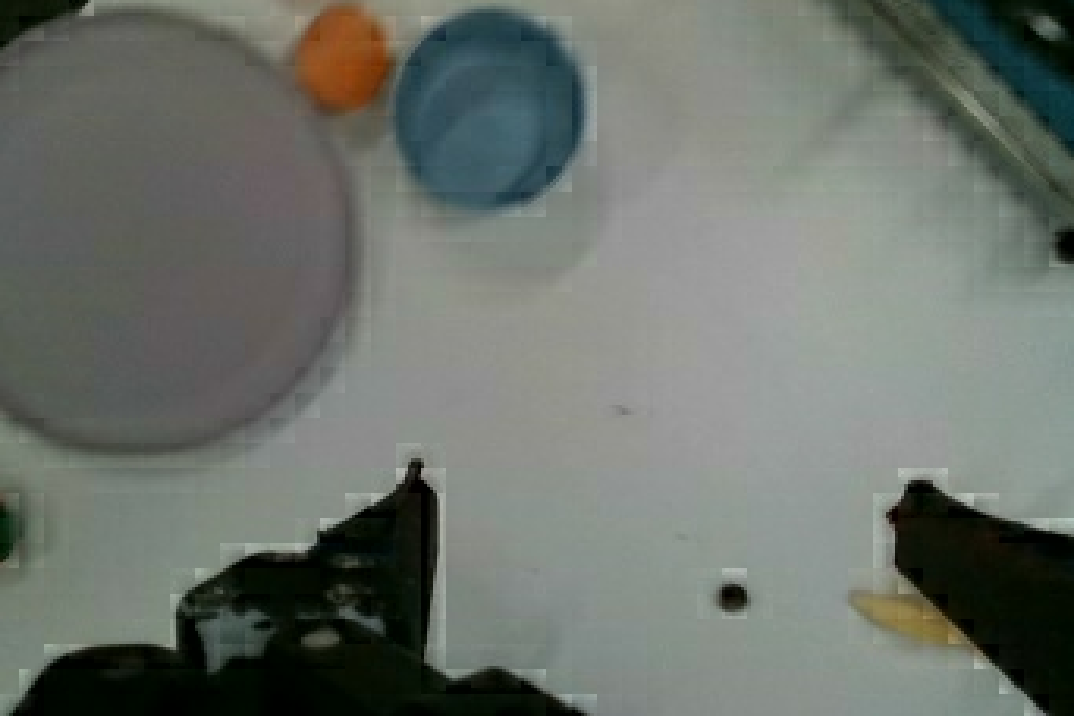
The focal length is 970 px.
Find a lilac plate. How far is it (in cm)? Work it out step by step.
Location: (130, 224)
Opposite edges: (136, 10), (136, 450)
Size in pixels = 450 − 10 = 440 px
Physical size ≈ 24.2 cm
Distance from the camera = focal length × physical size / size in pixels = 970 × 24.2 / 440 = 53.4 cm
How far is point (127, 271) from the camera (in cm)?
53.4
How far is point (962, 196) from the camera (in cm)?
56.2
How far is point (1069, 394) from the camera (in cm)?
56.6
